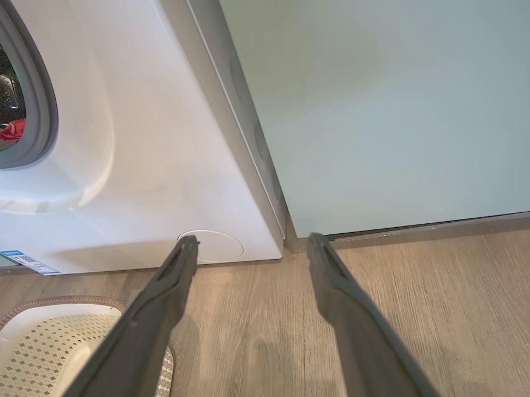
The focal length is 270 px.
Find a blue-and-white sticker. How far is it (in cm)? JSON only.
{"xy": [15, 255], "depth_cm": 57.4}
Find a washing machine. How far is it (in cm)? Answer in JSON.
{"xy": [133, 169], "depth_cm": 31.8}
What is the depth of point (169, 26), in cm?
19.5
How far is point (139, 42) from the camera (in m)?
0.20
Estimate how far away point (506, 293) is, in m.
0.36
